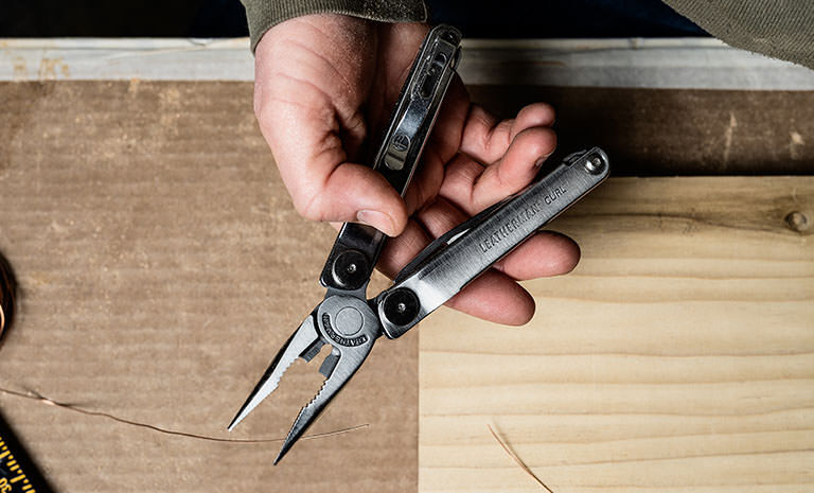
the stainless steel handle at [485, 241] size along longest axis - 9.9 cm
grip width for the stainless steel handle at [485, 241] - 1.5 cm
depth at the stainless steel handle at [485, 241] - 34.5 cm
